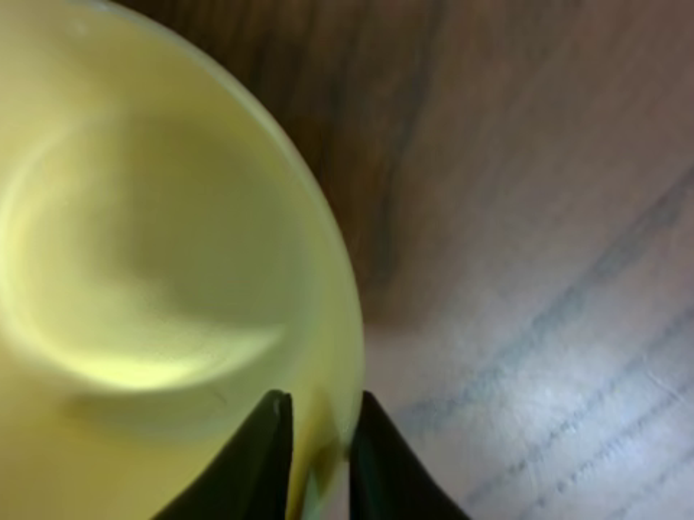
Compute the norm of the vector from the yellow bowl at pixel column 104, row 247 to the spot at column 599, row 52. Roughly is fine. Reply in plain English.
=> The real-world distance between the yellow bowl at pixel column 104, row 247 and the spot at column 599, row 52 is approximately 12 cm.
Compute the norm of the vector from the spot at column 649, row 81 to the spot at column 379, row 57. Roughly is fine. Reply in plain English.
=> The real-world distance between the spot at column 649, row 81 and the spot at column 379, row 57 is approximately 6 cm.
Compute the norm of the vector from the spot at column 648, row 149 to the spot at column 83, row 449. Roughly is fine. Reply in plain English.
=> The real-world distance between the spot at column 648, row 149 and the spot at column 83, row 449 is approximately 16 cm.
